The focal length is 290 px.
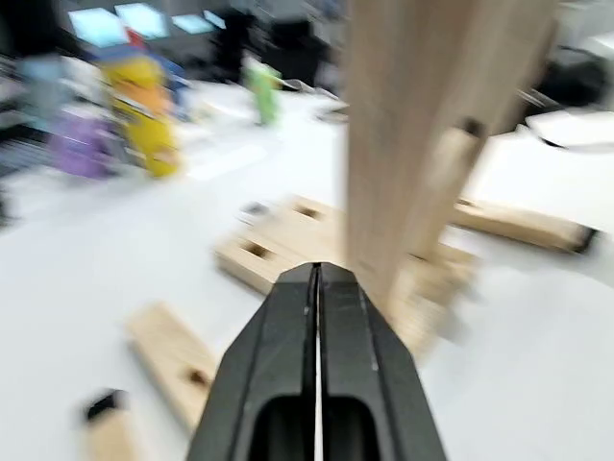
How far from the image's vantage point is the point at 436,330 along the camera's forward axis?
223 mm

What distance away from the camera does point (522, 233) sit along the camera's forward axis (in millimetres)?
296

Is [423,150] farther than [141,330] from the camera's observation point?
No

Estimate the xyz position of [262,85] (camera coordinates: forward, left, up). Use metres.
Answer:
(0.659, 0.095, 0.312)

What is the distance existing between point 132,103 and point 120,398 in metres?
0.45

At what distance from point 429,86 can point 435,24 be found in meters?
0.01

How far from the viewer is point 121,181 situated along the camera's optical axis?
0.54 m

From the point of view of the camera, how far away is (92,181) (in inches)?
21.60

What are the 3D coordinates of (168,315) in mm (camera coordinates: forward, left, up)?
(241, 115, -71)

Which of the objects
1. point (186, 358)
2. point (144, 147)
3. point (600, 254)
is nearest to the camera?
point (186, 358)

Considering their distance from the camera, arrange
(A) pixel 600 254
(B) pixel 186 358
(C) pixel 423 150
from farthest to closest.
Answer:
(A) pixel 600 254 → (B) pixel 186 358 → (C) pixel 423 150

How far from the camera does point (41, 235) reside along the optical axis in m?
0.41

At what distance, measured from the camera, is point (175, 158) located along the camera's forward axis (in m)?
0.54

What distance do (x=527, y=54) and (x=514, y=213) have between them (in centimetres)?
21.4

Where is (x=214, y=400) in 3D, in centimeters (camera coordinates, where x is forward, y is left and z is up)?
(5.3, 1.7, -3.2)

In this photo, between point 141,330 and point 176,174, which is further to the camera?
point 176,174

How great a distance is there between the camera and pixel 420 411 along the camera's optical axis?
0.05m

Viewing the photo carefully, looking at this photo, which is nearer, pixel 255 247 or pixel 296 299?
pixel 296 299

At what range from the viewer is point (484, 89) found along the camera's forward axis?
161 millimetres

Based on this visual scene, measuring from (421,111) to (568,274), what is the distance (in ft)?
0.92

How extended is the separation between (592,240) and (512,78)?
0.754 ft

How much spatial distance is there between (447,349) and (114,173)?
2.031ft

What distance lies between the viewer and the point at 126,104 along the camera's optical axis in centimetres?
48.7
